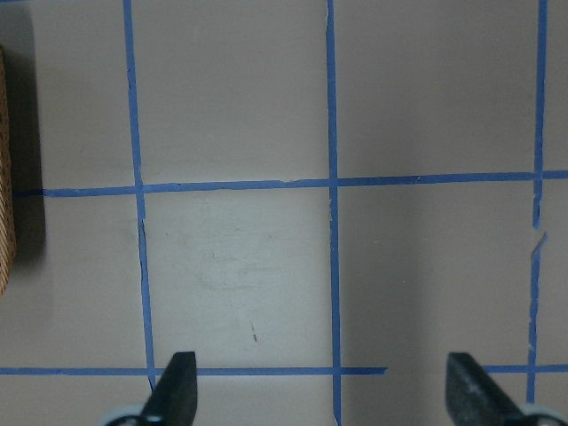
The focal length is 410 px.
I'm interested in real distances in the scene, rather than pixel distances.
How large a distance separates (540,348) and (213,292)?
41.1cm

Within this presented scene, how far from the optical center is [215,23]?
48.3 centimetres

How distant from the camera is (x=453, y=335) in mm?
507

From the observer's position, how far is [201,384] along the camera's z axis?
530mm

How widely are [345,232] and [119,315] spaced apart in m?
0.31

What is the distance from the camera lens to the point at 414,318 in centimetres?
50.7

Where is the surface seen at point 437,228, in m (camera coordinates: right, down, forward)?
(0.179, 0.020, 0.494)

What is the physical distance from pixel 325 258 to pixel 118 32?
369mm

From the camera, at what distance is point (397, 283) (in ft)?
1.65

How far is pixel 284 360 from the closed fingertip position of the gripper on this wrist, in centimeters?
38.4

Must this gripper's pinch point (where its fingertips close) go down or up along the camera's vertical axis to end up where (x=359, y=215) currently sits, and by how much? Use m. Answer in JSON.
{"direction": "up", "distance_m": 0.055}

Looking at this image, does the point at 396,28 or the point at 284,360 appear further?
the point at 284,360

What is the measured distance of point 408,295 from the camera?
0.50 meters

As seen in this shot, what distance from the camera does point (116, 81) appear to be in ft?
1.63

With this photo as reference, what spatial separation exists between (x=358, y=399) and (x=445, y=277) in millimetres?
190

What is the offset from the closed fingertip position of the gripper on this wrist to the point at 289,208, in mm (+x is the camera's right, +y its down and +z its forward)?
(-10, -64, 340)

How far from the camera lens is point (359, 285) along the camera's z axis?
0.51m

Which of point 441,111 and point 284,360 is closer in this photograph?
point 441,111

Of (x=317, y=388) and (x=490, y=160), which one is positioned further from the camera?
(x=317, y=388)

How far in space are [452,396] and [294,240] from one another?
0.37 metres

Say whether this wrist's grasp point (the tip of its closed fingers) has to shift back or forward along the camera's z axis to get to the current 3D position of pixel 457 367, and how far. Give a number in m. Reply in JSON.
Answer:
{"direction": "back", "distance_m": 0.024}

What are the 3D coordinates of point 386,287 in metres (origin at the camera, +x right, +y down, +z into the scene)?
(0.121, 0.093, 0.505)

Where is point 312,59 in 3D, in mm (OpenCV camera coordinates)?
(29, -180, 481)

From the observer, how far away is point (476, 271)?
0.50 metres

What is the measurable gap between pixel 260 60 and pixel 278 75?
27 mm
